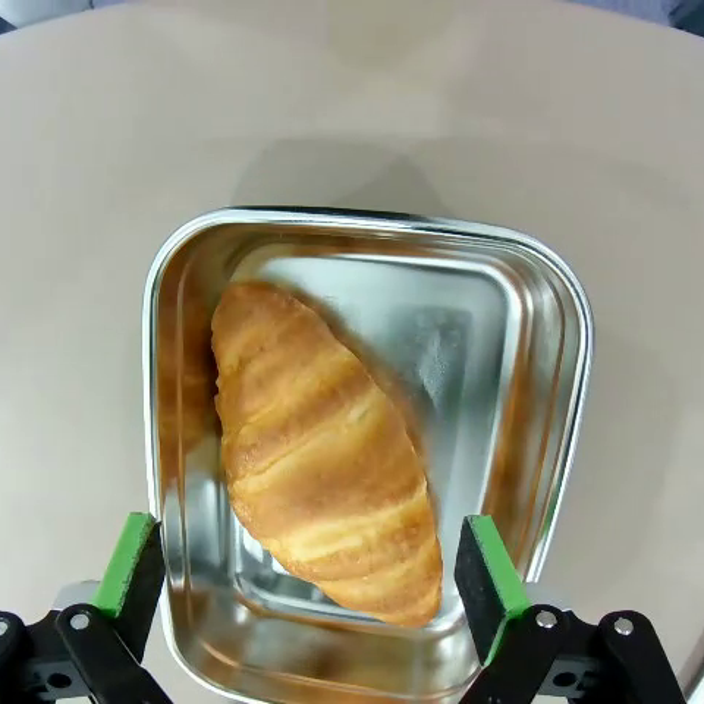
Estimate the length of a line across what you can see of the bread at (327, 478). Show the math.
True span ≈ 11.7 cm
Opposite edges: (285, 289), (356, 609)
Apparent span = sqrt((356 - 285)^2 + (609 - 289)^2) = 328 px
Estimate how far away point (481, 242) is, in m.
0.129
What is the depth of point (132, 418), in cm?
22.5
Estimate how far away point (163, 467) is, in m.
0.170
